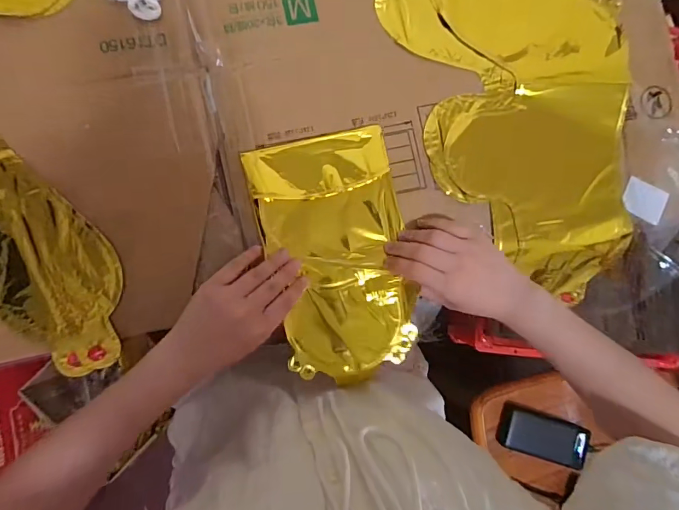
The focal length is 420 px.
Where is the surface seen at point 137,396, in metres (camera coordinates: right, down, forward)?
(-0.179, 0.125, 0.376)

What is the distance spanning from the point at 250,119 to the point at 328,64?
0.100m

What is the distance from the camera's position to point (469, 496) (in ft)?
0.905

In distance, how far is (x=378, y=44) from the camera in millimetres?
446

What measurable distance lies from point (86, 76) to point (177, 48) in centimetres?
9.1

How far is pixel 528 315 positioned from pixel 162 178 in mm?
383

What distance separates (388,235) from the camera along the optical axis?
433mm

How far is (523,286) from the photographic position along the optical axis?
1.356ft

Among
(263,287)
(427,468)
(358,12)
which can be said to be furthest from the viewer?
(358,12)

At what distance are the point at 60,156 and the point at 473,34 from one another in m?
0.438

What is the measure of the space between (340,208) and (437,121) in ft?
0.455

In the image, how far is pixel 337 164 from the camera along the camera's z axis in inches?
16.68

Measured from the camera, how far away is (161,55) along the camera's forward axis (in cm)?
42.5

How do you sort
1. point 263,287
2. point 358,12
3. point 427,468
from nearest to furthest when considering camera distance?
point 427,468
point 263,287
point 358,12

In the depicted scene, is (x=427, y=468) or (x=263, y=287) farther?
(x=263, y=287)

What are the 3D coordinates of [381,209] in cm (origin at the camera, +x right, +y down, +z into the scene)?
(4.3, -4.6, 43.2)

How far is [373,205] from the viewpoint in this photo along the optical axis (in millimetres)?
431

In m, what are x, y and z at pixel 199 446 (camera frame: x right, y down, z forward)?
(-0.168, 0.229, 0.509)

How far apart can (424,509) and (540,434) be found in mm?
582

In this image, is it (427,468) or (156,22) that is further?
(156,22)

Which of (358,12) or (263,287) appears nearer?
(263,287)

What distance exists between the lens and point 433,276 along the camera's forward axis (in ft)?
1.297

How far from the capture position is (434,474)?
0.291 metres
